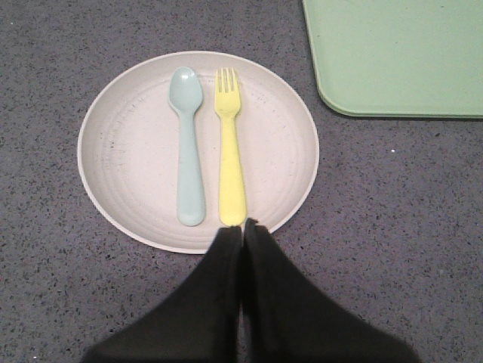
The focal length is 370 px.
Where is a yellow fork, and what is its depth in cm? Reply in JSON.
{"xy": [232, 202], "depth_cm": 30.4}
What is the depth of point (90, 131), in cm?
31.3
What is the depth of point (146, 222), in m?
0.292
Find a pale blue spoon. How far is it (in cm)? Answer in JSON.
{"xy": [185, 87], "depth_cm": 35.8}
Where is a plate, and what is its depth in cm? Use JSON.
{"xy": [128, 136], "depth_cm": 33.6}
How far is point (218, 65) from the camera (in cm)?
36.9
